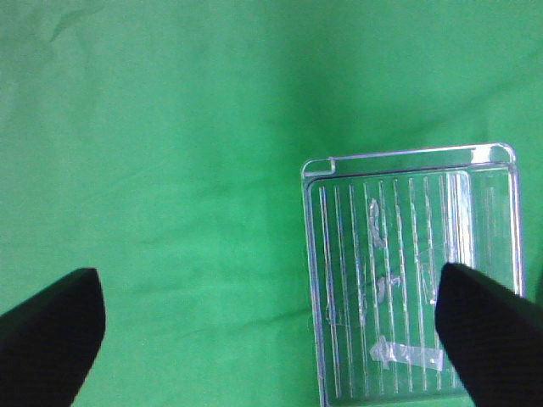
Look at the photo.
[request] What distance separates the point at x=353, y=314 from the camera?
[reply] 32.4 cm
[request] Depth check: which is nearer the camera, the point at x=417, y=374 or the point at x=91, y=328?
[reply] the point at x=91, y=328
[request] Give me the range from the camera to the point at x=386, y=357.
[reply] 32.6 cm
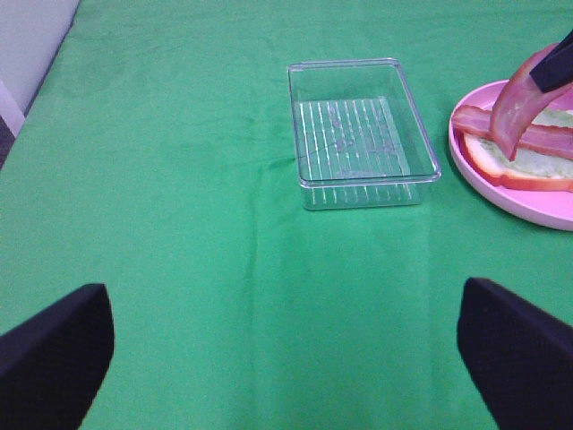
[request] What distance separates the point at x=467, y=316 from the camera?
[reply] 11.7 cm
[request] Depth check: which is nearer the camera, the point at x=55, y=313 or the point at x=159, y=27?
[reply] the point at x=55, y=313
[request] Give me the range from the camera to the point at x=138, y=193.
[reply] 46.6 cm
